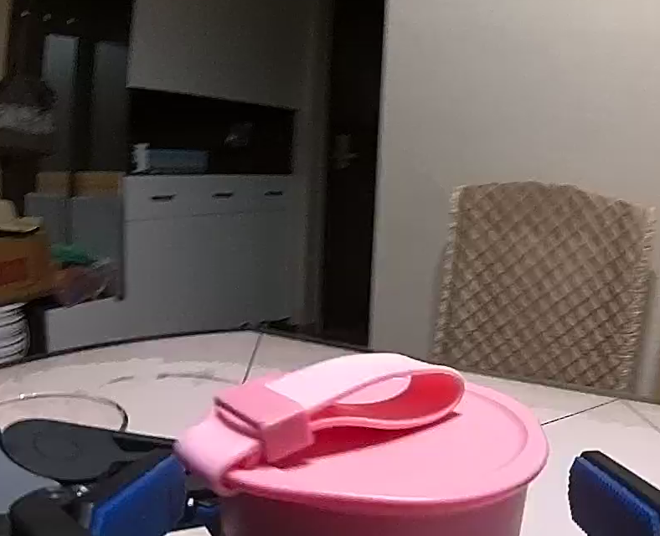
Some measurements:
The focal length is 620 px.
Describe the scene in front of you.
A pink container with a strap on its lid sits on a light-coloured table, between two blue-padded gripper fingers. Behind the table are a chair with a diamond-patterned back and a plain pale wall. On the left, the dimmer background has white cabinets, a dark doorway and some stacked items.
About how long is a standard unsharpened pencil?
A standard unsharpened pencil is about 19 centimetres long.
Work out how far the cap at (x=382, y=501) is from the camera's viewpoint. Use cm. Reply in plain English.
Relative to the camera, the cap at (x=382, y=501) sits at a depth of 11.9 cm.
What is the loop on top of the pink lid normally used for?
Carrying or holding the container
distance from camera to the quilted chair at (x=541, y=291)? Use cm. Reply in plain English.
The range from the camera to the quilted chair at (x=541, y=291) is 119.1 cm.
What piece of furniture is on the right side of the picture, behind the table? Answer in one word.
Chair
what depth is the spot at (x=625, y=510) at
Use cm. Reply in plain English.
In this image, the depth of the spot at (x=625, y=510) is roughly 10.5 cm.
